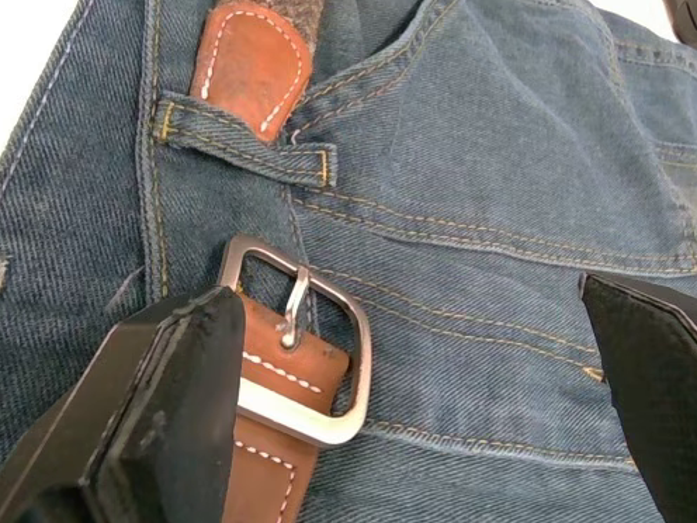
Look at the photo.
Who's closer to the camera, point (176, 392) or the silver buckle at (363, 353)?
point (176, 392)

